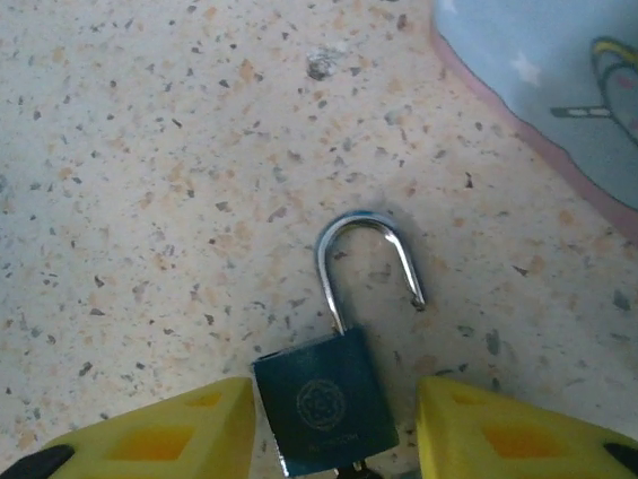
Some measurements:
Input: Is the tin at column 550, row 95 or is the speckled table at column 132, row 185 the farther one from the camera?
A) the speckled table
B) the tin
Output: A
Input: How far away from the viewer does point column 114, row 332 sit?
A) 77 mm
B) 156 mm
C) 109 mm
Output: C
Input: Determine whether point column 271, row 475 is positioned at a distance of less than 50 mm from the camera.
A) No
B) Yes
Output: A
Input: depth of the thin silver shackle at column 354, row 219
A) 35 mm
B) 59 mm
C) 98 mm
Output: C
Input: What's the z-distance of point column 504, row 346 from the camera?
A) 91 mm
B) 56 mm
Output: A
